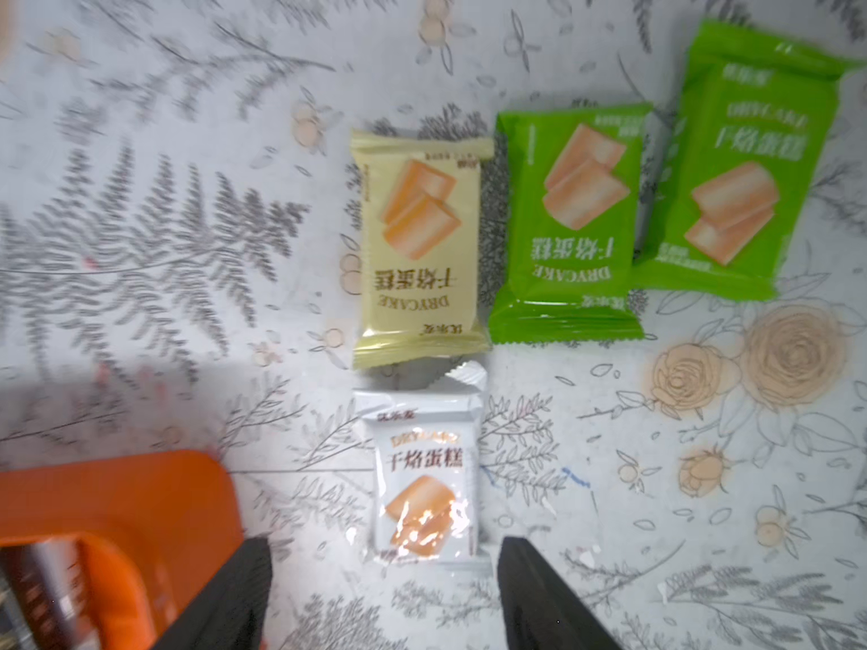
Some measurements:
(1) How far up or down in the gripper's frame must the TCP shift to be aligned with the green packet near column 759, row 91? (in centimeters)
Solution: 10.1 up
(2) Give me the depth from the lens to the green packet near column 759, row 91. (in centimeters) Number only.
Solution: 13.0
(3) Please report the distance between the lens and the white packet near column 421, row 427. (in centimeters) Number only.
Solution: 15.2
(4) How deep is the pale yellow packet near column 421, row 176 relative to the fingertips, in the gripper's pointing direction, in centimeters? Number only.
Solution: 8.9
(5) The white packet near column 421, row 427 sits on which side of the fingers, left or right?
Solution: right
